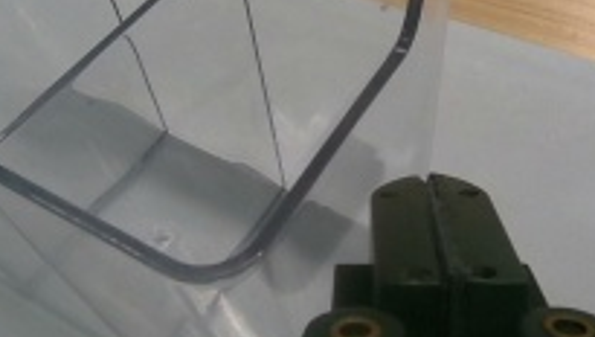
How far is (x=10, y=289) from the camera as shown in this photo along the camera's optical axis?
167mm

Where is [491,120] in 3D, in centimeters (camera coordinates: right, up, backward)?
(5.8, 1.4, -18.4)

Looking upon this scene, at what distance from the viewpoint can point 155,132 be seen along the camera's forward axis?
195 millimetres

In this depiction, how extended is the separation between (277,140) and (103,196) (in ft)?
0.167

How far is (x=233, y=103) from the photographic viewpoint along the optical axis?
0.197 metres

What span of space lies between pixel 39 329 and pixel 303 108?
0.093 metres

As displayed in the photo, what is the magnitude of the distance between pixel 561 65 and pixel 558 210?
0.182ft

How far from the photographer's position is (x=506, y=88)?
19.1 cm

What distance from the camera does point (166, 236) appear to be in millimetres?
173

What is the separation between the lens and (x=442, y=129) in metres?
0.184

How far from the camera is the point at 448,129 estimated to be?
7.24 inches

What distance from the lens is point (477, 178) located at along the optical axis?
17.2cm

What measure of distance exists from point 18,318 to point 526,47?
6.55 inches

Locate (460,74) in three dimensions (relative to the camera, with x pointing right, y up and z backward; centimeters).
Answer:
(5.2, 3.0, -19.6)

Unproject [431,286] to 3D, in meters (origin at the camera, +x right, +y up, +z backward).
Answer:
(0.017, -0.015, -0.076)

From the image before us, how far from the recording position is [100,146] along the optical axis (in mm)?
192
